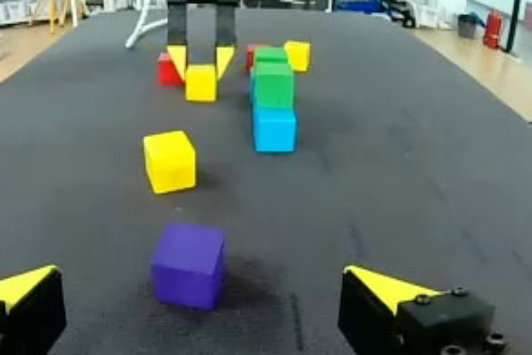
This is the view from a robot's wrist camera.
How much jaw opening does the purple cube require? Somewhere near 33 mm.
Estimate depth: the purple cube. Close to 169 mm.
